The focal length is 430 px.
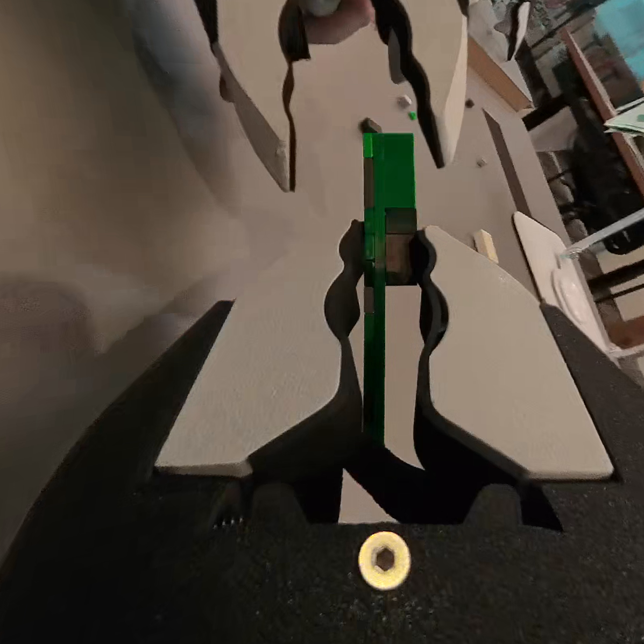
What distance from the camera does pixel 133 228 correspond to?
0.601 ft

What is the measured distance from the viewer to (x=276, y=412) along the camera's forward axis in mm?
75

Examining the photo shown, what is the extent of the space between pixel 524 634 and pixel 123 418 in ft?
0.206

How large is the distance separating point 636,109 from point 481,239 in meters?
0.268

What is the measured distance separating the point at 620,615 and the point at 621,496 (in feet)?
0.056

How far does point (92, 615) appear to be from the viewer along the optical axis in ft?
0.180

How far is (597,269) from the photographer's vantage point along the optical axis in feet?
11.193

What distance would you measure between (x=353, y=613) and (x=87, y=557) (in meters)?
0.034

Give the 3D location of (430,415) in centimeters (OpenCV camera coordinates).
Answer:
(1.8, 1.5, 7.2)

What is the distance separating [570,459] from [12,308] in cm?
16.0

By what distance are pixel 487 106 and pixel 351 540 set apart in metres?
0.680

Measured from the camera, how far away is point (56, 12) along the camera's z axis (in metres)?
0.190

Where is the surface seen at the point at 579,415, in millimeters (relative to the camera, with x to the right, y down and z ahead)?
(42, 15, 68)

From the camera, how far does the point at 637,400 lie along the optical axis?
0.068m

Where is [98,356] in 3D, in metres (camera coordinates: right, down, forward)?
(-0.072, 0.009, 0.162)

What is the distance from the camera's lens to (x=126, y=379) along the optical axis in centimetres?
16.6

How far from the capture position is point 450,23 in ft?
0.460

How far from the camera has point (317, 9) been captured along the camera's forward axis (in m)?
0.184
